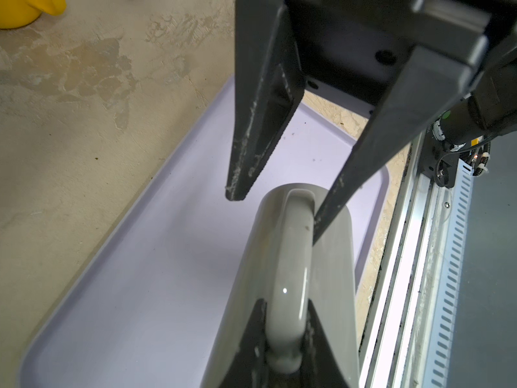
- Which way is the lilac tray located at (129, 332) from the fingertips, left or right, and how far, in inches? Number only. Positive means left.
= +5.9
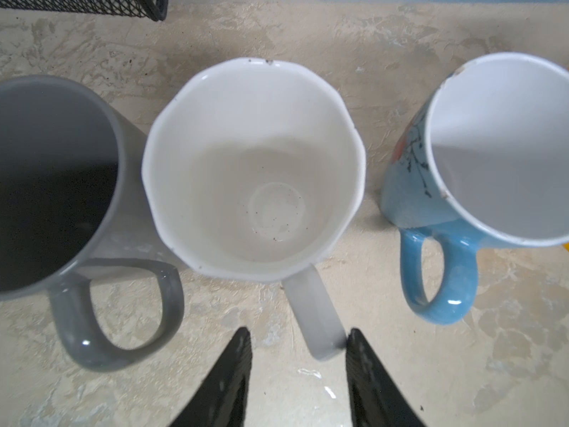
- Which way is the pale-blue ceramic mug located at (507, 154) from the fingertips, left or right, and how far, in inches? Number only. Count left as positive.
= -4.3
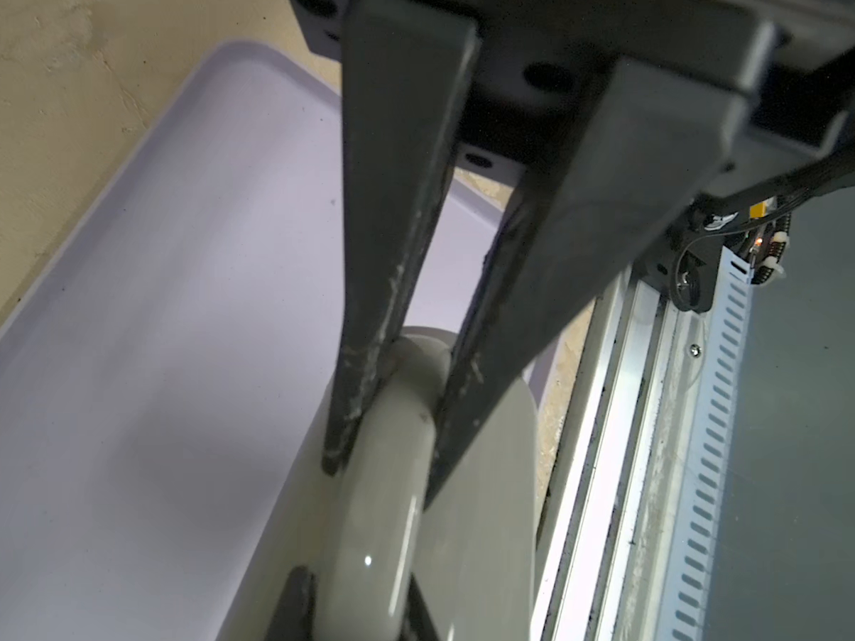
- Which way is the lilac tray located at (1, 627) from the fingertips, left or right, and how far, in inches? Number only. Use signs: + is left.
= +5.9
